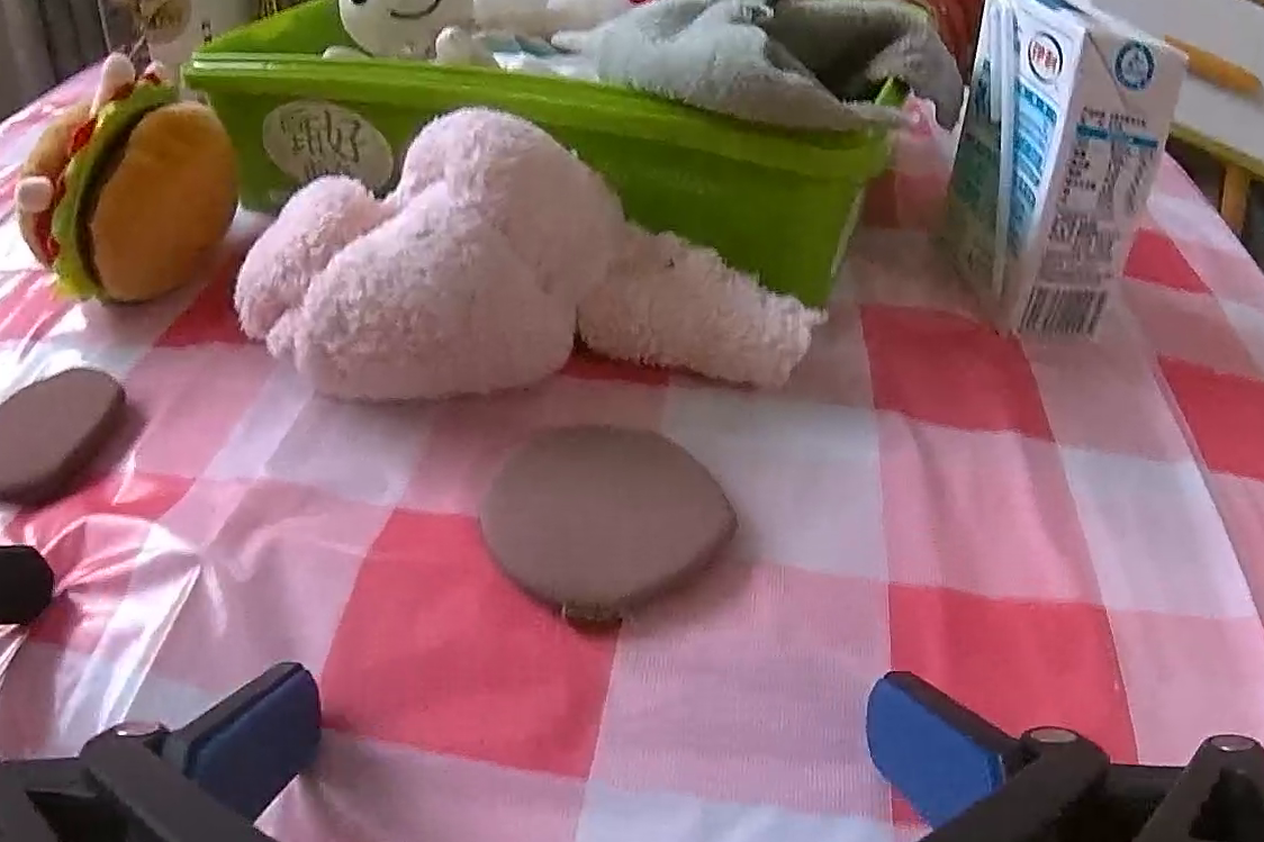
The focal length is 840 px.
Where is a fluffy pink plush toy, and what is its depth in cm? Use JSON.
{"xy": [503, 253], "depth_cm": 18.1}
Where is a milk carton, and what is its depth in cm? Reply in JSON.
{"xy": [1071, 96], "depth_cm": 18.2}
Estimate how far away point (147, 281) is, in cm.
23.9
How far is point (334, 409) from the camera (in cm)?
20.6
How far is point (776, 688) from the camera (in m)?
0.15
